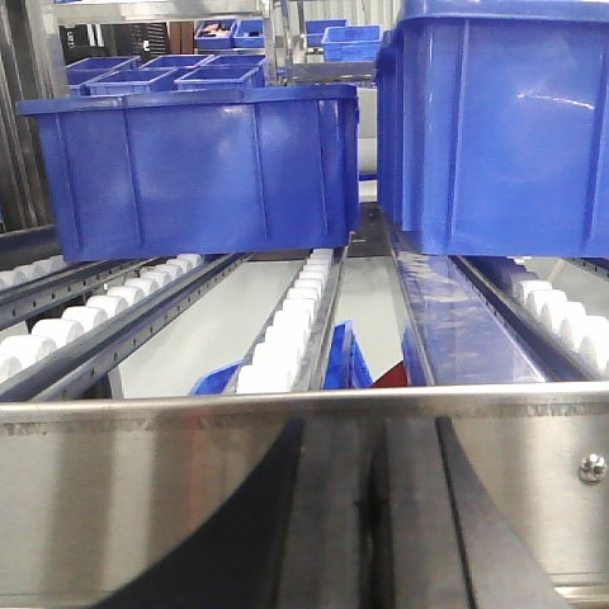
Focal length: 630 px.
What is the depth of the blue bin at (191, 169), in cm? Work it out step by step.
Physical size ≈ 17.6 cm
Edge pixels: (187, 92), (196, 250)
Apparent size = sqrt((196 - 187)^2 + (250 - 92)^2) = 158 px
Distance from the camera = focal length * physical size / apparent size = 630 * 17.6 / 158 = 70.2 cm
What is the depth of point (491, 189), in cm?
44.2
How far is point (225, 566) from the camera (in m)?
0.070
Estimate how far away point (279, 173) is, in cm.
66.3
